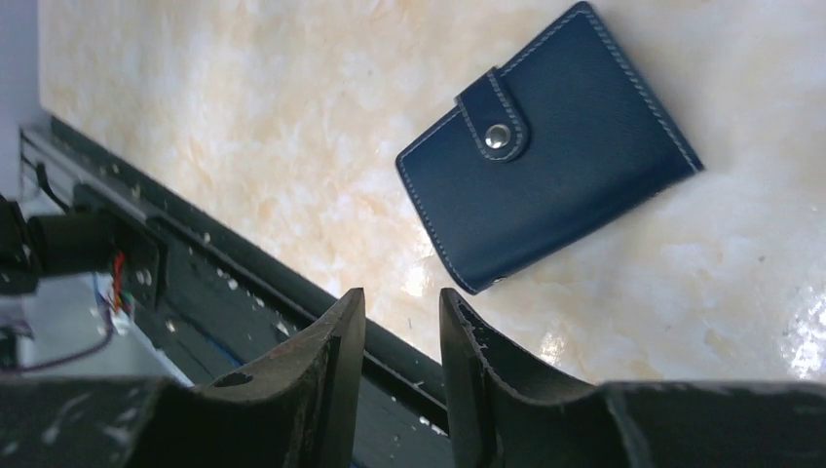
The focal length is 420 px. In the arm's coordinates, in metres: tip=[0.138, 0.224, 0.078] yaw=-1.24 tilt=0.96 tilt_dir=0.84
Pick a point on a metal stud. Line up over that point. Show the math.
Metal stud: pixel (497, 136)
Going straight down, the gripper lands at: (466, 276)
Error right in the picture: about 0.016 m
Error up in the picture: about 0.060 m
Picture right, in the arm's axes = (cos(yaw), sin(yaw)) = (cos(-1.24), sin(-1.24)) = (0.325, -0.946)
Picture up, in the arm's axes = (-sin(yaw), cos(yaw)) = (0.946, 0.325)
Move = error right * picture right + error up * picture up = 0.016 * (0.325, -0.946) + 0.060 * (0.946, 0.325) = (0.062, 0.004) m
New position = tip + move = (0.138, 0.224) + (0.062, 0.004) = (0.200, 0.228) m
Distance to move = sqrt(0.062^2 + 0.004^2) = 0.062 m
Lined up to begin with (within 0.02 m)? 0.062 >= 0.02, so no
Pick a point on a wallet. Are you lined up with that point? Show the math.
Wallet: pixel (557, 145)
Going straight down, the gripper lands at: (466, 276)
Error right in the picture: about 0.039 m
Error up in the picture: about 0.055 m
Picture right, in the arm's axes = (cos(yaw), sin(yaw)) = (cos(-1.24), sin(-1.24)) = (0.325, -0.946)
Picture up, in the arm's axes = (-sin(yaw), cos(yaw)) = (0.946, 0.325)
Move = error right * picture right + error up * picture up = 0.039 * (0.325, -0.946) + 0.055 * (0.946, 0.325) = (0.065, -0.019) m
New position = tip + move = (0.138, 0.224) + (0.065, -0.019) = (0.203, 0.205) m
Distance to move = sqrt(0.065^2 + (-0.019)^2) = 0.068 m
Lined up (within 0.02 m)? 0.068 >= 0.02, so no
